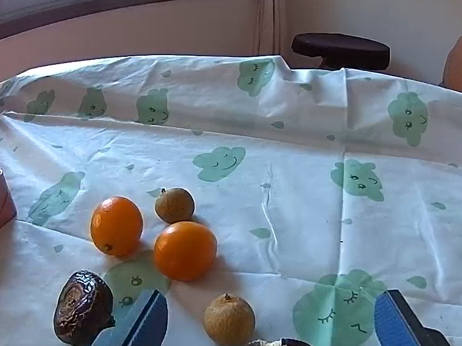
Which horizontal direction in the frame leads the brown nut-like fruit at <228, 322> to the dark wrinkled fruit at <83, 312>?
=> left
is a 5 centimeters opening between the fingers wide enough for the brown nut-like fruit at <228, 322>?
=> yes
